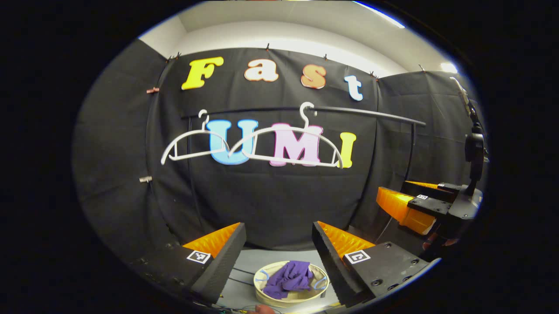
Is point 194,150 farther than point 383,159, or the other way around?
point 383,159

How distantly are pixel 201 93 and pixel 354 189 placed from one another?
1498 millimetres

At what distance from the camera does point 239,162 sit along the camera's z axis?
0.877 metres

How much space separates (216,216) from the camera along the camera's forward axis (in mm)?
908

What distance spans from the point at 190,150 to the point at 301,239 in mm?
1173

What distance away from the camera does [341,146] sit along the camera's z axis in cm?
99.1

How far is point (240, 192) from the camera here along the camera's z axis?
0.903 m

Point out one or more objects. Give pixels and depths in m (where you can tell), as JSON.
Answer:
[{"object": "crumpled purple garment", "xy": [290, 278]}, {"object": "black rail", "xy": [371, 113], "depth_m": 0.306}, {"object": "round pale laundry hamper", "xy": [264, 298]}]

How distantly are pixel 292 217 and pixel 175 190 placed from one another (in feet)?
3.037

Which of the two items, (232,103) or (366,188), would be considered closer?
(232,103)

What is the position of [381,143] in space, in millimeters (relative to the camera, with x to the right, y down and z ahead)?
(903, -164, 976)

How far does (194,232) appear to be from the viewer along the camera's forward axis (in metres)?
0.885

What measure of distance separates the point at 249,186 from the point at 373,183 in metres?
1.040

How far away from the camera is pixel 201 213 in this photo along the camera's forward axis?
0.878 m

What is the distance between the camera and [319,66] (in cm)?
86.7

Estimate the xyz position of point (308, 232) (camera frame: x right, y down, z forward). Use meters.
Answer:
(0.267, 0.719, 1.054)

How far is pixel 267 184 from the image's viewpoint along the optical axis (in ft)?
3.020

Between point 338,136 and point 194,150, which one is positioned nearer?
point 194,150
